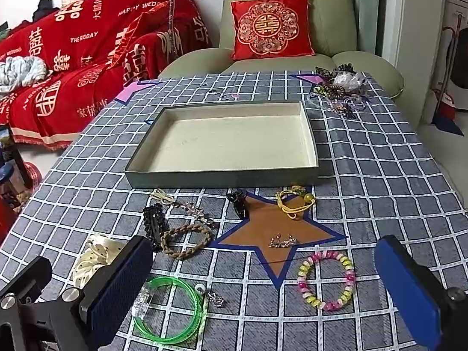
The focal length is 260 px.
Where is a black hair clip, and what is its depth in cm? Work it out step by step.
Location: (237, 196)
Opposite edges: (236, 190), (238, 217)
Size in the image = sqrt((238 - 236)**2 + (217 - 190)**2) = 27 px
Real size ~ 3.5 cm
Distance from the camera = focal length * real size / size in the image = 260 * 3.5 / 27 = 33.7 cm
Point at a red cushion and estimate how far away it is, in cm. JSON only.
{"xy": [270, 26], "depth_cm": 117.5}
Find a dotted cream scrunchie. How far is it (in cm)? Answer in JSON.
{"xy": [102, 250], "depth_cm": 25.5}
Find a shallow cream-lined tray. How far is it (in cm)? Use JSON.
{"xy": [232, 144], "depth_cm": 45.8}
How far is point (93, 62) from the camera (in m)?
1.499
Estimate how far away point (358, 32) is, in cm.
131.7
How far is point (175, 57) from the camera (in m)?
1.210
